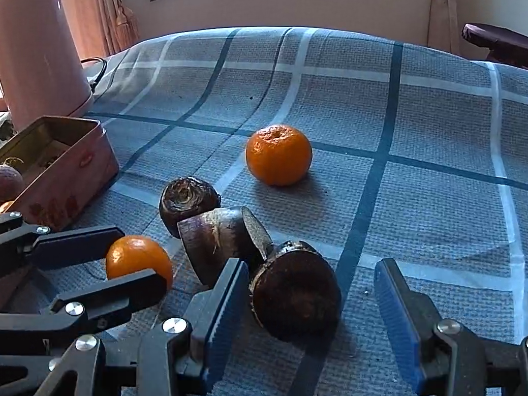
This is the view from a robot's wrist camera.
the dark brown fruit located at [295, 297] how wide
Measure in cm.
about 3.9 cm
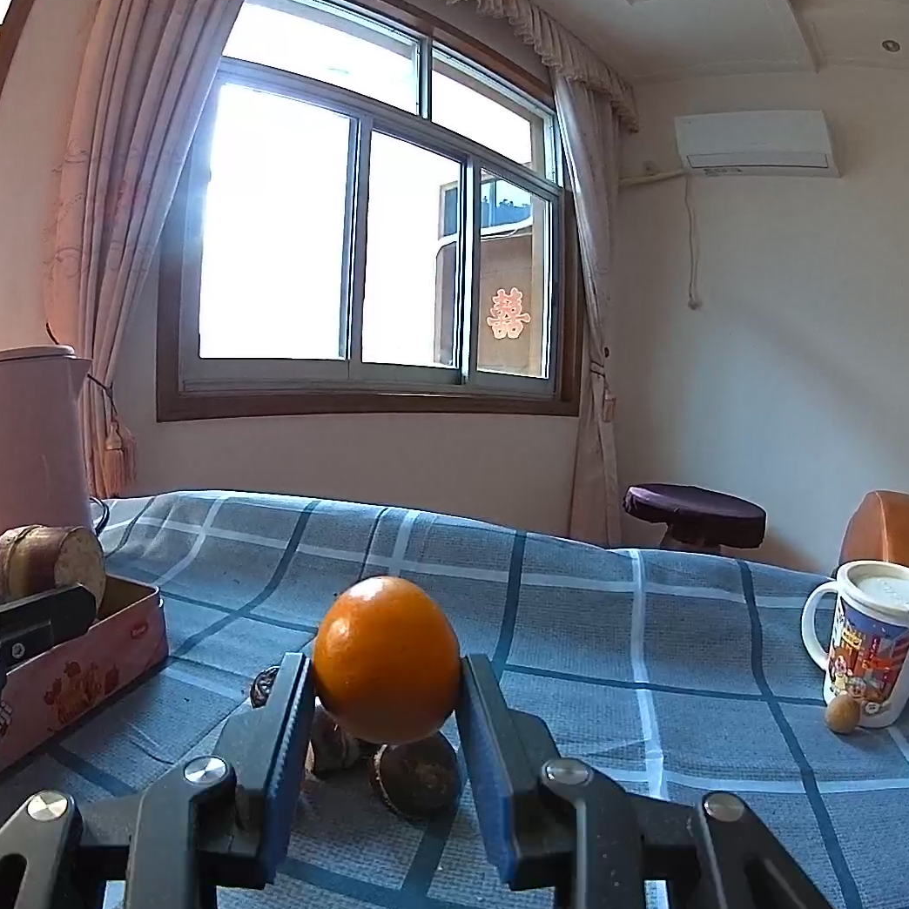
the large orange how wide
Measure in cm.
about 3.2 cm
